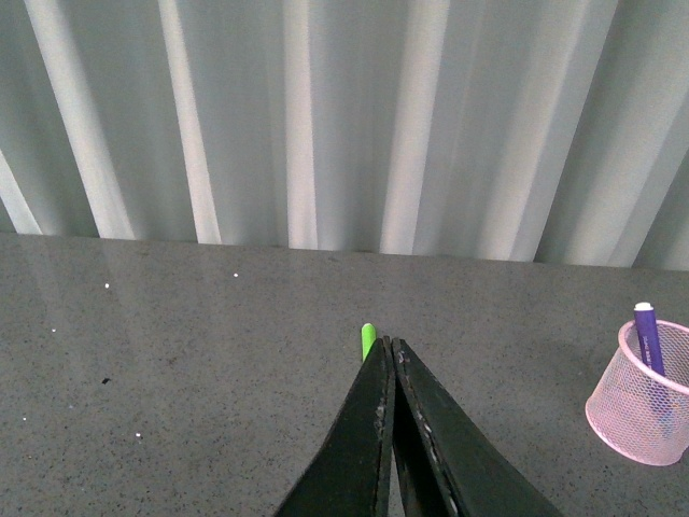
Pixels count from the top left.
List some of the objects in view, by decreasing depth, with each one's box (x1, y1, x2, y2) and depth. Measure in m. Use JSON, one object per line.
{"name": "purple marker", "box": [634, 303, 665, 376], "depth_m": 0.377}
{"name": "pink mesh cup", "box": [586, 320, 689, 466], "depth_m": 0.356}

